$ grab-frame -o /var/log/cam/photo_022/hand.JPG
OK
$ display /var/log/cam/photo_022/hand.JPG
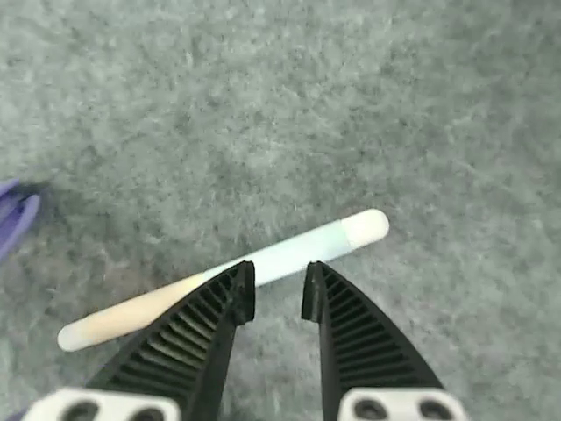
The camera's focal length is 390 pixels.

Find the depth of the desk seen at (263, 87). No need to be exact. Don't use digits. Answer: Fourteen centimetres
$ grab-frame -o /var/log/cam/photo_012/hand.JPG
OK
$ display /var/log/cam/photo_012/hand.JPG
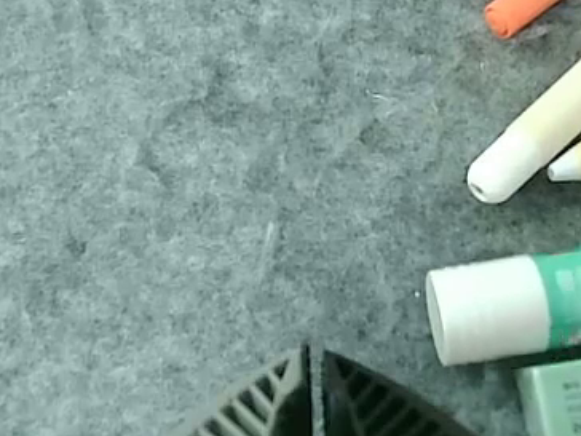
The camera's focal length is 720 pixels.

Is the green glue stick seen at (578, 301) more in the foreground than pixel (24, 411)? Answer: Yes
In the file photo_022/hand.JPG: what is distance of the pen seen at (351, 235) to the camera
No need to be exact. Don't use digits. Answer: Fourteen centimetres
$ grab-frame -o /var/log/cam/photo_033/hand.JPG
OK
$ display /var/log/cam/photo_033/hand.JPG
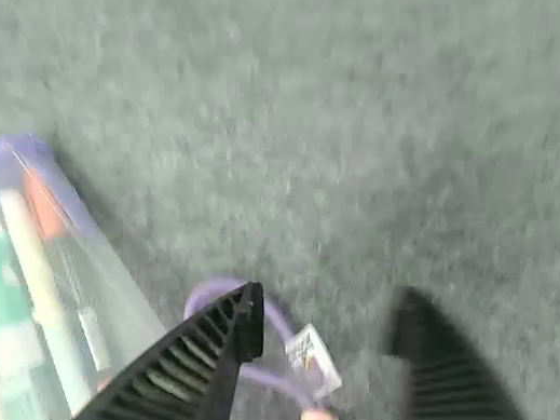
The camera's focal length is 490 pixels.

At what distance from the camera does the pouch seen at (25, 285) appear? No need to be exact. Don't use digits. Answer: Twenty-five centimetres
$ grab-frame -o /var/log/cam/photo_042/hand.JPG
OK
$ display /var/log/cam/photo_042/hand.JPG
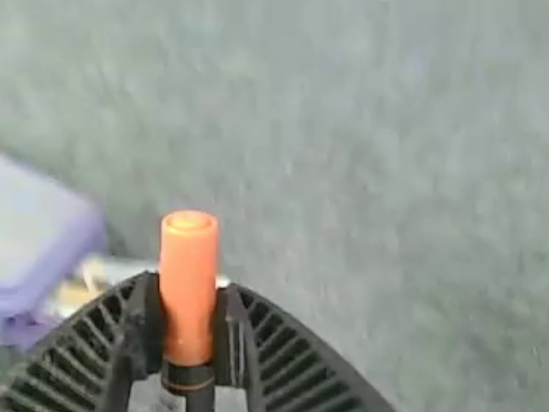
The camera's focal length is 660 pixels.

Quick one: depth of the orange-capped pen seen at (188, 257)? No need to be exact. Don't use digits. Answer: Twelve centimetres
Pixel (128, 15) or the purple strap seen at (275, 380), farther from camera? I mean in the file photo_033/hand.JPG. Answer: Pixel (128, 15)
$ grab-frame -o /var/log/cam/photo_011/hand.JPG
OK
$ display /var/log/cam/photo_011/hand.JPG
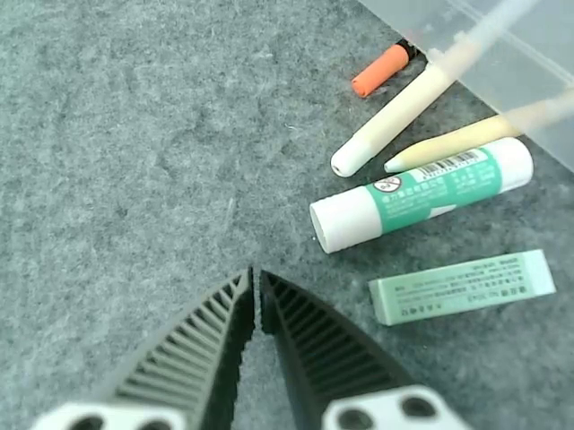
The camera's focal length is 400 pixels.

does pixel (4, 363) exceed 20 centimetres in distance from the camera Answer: No
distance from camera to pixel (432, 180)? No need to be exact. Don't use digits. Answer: Fourteen centimetres
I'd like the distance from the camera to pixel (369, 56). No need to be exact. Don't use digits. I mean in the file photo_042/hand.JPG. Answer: Forty-three centimetres
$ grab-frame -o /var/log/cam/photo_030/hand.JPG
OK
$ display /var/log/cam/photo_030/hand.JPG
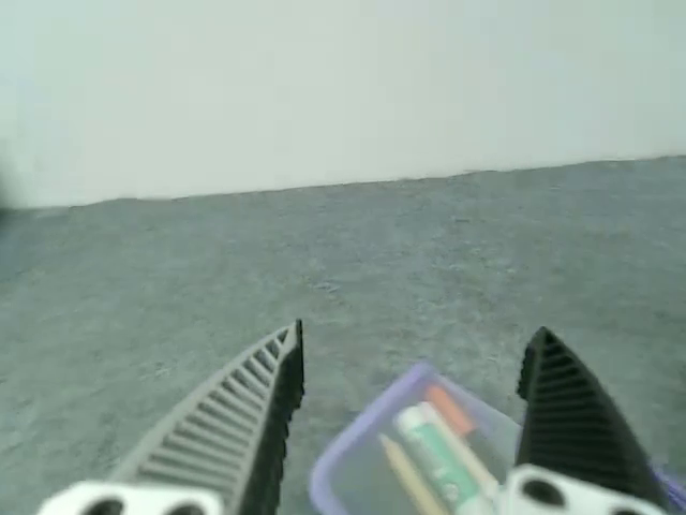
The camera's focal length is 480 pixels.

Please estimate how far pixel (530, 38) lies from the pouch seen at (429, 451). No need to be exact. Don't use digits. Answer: Forty-four centimetres
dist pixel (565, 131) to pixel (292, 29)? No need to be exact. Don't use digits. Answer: Thirty-five centimetres
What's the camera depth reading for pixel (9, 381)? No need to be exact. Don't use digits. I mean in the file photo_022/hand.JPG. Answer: Eighteen centimetres
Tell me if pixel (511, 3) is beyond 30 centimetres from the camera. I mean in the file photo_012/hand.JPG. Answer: No
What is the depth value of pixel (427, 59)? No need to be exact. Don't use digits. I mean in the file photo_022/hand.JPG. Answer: Thirteen centimetres
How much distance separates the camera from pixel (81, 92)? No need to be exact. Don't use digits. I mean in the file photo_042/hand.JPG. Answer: Thirty-nine centimetres
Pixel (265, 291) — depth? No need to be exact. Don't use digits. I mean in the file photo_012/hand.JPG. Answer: Sixteen centimetres
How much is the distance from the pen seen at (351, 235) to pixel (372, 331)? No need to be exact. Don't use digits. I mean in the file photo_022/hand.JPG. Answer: Five centimetres
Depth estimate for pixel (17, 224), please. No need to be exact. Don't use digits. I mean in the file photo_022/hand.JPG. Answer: Sixteen centimetres
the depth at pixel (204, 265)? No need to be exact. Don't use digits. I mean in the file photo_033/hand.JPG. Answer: Twenty-five centimetres
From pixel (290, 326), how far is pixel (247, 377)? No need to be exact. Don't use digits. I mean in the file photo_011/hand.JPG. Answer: Five centimetres
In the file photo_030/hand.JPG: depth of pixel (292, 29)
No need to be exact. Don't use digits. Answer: Forty-five centimetres
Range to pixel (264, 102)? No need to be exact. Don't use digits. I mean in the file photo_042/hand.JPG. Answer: Forty-one centimetres
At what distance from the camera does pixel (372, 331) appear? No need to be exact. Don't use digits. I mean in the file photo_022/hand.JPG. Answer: Ten centimetres
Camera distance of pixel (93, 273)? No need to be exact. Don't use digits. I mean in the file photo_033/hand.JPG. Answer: Twenty-five centimetres
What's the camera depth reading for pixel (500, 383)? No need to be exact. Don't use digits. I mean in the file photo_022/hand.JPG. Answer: Fourteen centimetres
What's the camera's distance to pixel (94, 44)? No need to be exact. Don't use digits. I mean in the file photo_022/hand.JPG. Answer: Fifteen centimetres
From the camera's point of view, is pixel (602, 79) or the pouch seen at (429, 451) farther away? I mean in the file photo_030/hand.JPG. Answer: Pixel (602, 79)
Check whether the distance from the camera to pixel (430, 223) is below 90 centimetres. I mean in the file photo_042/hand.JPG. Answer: Yes
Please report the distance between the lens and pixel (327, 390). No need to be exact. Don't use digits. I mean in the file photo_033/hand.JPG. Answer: Twenty-three centimetres
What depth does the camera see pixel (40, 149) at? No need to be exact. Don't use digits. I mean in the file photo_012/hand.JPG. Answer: Eighteen centimetres
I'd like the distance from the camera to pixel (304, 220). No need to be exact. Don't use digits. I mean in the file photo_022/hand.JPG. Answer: Fifteen centimetres
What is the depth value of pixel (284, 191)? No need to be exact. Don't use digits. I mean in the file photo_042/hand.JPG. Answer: Thirty-nine centimetres
